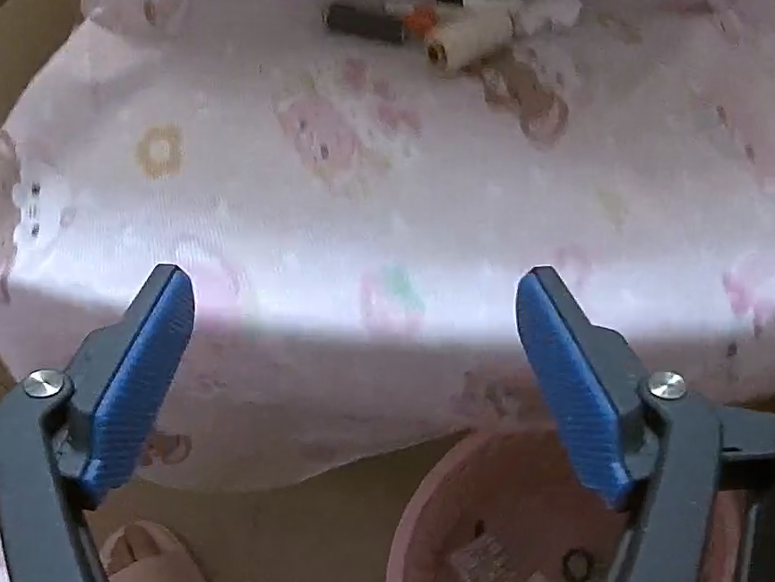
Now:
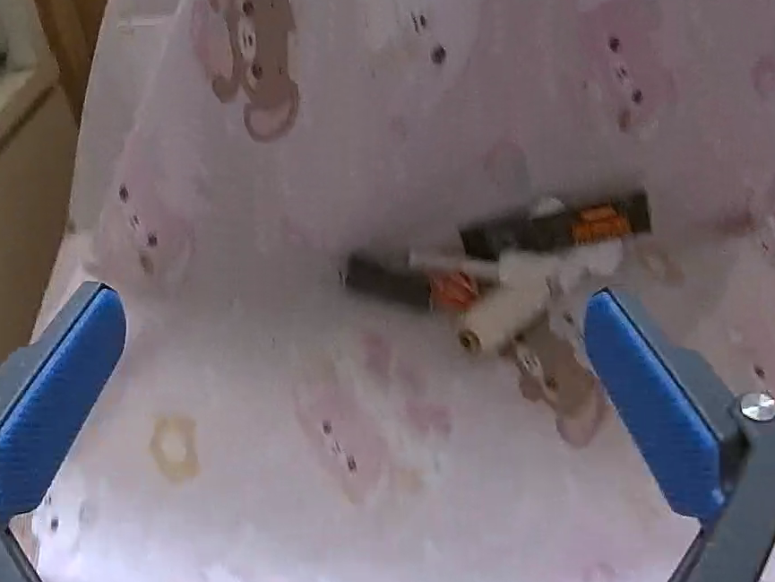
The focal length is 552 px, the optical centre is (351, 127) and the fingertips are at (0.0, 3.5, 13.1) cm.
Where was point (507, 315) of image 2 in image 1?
[471, 35]
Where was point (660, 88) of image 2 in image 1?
out of view
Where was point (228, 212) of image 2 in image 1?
out of view
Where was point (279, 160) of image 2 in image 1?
out of view
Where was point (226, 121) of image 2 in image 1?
out of view
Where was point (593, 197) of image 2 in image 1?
out of view
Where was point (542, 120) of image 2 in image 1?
out of view
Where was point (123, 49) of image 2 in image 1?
out of view
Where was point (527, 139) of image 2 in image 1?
out of view
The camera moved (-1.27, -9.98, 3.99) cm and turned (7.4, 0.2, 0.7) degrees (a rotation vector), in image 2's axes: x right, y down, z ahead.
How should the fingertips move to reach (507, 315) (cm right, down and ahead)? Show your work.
In image 1: (471, 35)
Lens distortion: too large to triangulate
Estimated depth ≈ 24.0 cm
Right of the camera ≈ 7.3 cm
Down from the camera ≈ 8.8 cm
From the fingertips = (right, down, depth) − fingertips = (7.3, 8.8, 24.0) − (0.0, 3.5, 13.1) = (7.3, 5.3, 10.9) cm
If I closed now, would that point be between the fingertips? no
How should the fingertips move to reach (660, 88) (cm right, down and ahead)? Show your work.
In image 1: out of view, so can't triangulate
Estimated depth ≈ 23.7 cm
Right of the camera ≈ 15.0 cm
Down from the camera ≈ -1.9 cm
From the fingertips = (right, down, depth) − fingertips = (15.0, -1.9, 23.7) − (0.0, 3.5, 13.1) = (15.0, -5.4, 10.6) cm
If I closed now, would that point be between the fingertips? no
